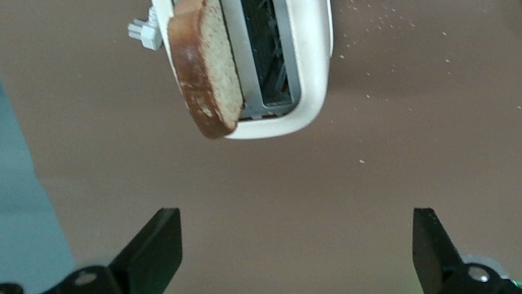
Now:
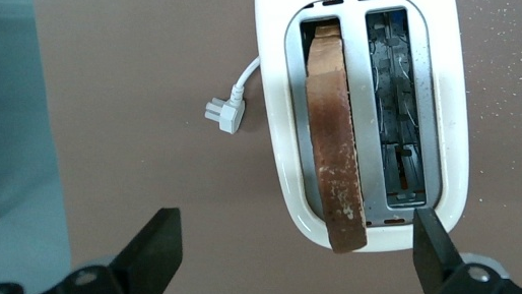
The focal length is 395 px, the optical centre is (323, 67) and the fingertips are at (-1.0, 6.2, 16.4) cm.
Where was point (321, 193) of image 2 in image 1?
[185, 100]
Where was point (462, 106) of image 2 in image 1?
[315, 28]
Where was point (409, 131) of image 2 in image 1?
[278, 48]
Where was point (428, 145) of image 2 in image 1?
[288, 59]
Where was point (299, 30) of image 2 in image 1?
out of view
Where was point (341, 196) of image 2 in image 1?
[199, 101]
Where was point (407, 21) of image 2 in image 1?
out of view
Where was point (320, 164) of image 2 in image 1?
[181, 80]
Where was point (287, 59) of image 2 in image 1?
out of view
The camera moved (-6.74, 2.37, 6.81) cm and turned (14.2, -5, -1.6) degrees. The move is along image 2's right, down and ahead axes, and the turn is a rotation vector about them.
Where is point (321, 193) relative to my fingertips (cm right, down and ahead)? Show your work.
In image 1: (185, 100)
Lens distortion: small
Corrected for the turn = (185, 100) rotated by (-14.2, 5, 1.6) degrees = (214, 197)
Parallax in x = 214 - 321 = -107 px
Pixels from centre = 214 - 323 = -109 px
Depth = (focal length * move right - pixels from centre * move ahead) / parallax = (395 * (-6.74) - (-109) * 6.81) / (-107) = (-2662.3 - (-742.29)) / (-107) = -1920.01 / (-107) = 17.9 cm
Right of the camera = (x - centre x) * depth / focal length = (321 - 323) * 17.9 / 395 = -0.1 cm
Down from the camera = (y - centre y) * depth / focal length = (193 - 67) * 17.9 / 395 = 5.7 cm
Offset = (right, down, depth) - fingertips = (-0.1, 5.7, 17.9) - (-1.0, 6.2, 16.4) = (0.9, -0.5, 1.5) cm
Between the fingers? no
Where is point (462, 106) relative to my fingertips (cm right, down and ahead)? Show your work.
In image 1: (315, 28)
Lens distortion: small
Corrected for the turn = (315, 28) rotated by (-14.2, 5, 1.6) degrees = (349, 127)
Parallax in x = 349 - 462 = -113 px
Pixels from centre = 349 - 323 = 26 px
Depth = (focal length * move right - pixels from centre * move ahead) / parallax = (395 * (-6.74) - 26 * 6.81) / (-113) = (-2662.3 - 177.06) / (-113) = -2839.36 / (-113) = 25.1 cm
Right of the camera = (x - centre x) * depth / focal length = (462 - 323) * 25.1 / 395 = 8.8 cm
Down from the camera = (y - centre y) * depth / focal length = (106 - 67) * 25.1 / 395 = 2.5 cm
Offset = (right, down, depth) - fingertips = (8.8, 2.5, 25.1) - (-1.0, 6.2, 16.4) = (9.8, -3.7, 8.7) cm
Between the fingers? no
